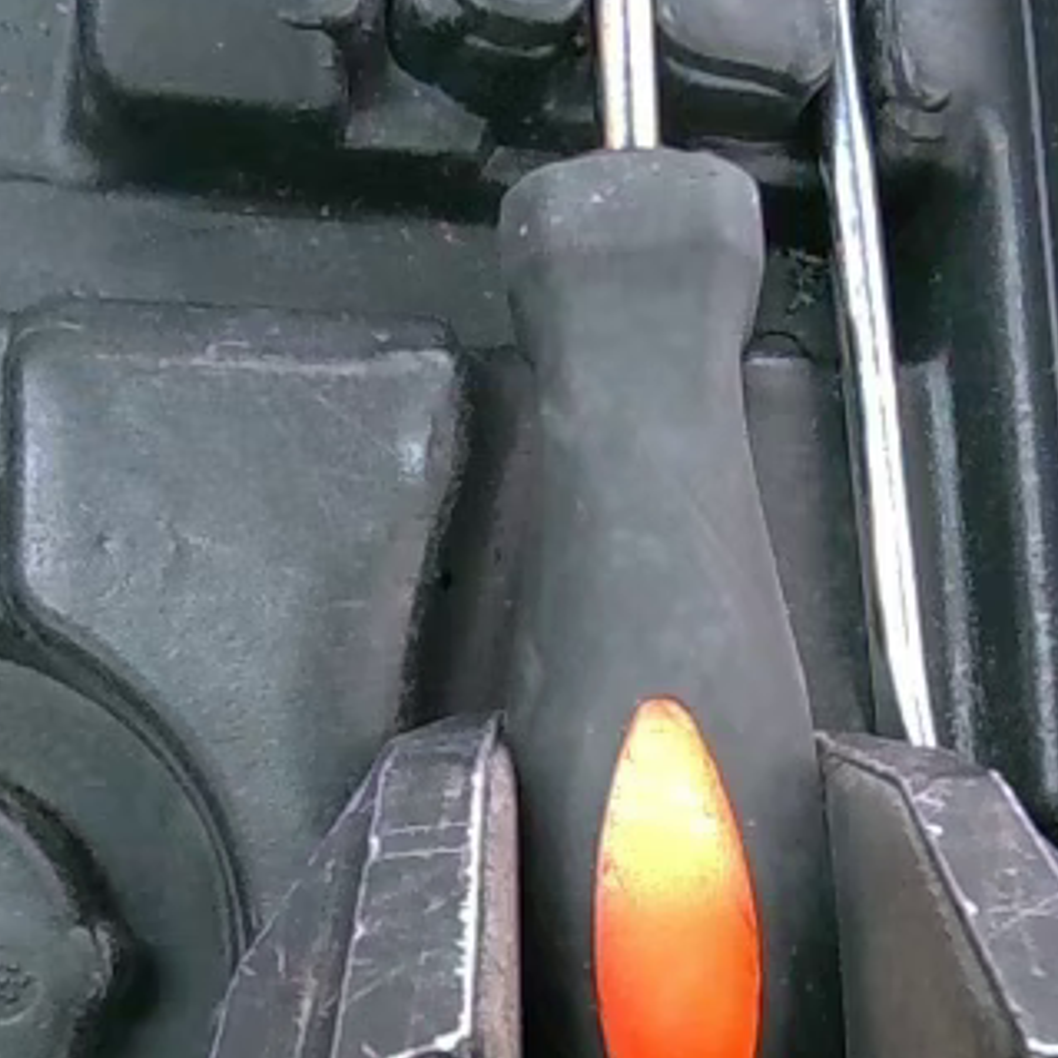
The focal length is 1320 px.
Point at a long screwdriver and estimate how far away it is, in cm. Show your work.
Location: (661, 714)
Opposite edges: (525, 560), (767, 541)
Size in the image = sqrt((767 - 525)^2 + (560 - 541)^2) = 243 px
Actual size: about 1.6 cm
Distance = focal length * actual size / size in the image = 1320 * 1.6 / 243 = 8.7 cm
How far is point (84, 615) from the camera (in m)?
0.09
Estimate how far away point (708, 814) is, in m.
0.08
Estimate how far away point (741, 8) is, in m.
0.11
